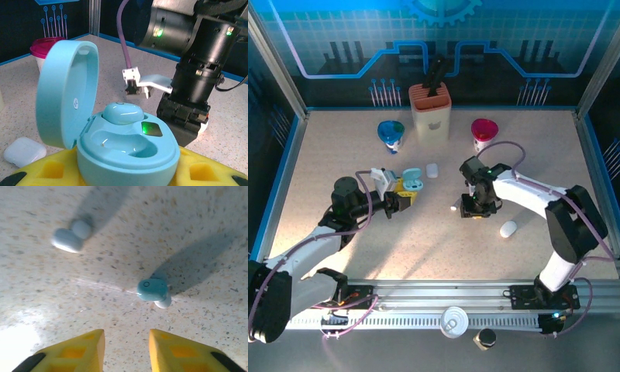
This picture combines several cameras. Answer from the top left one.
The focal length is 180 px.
Compare the depth of the charging case near (x=128, y=163) and pixel (x=140, y=118); which is closer to the camera?
The charging case near (x=128, y=163)
Compare the depth of pixel (x=245, y=86) and pixel (x=81, y=77); which is closer to the camera?
Pixel (x=81, y=77)
Compare the depth of pixel (x=130, y=88) and pixel (x=48, y=96); which is closer to the camera?
Pixel (x=48, y=96)
Compare the depth of pixel (x=23, y=157) and pixel (x=88, y=78); which is closer to the camera?
Pixel (x=88, y=78)
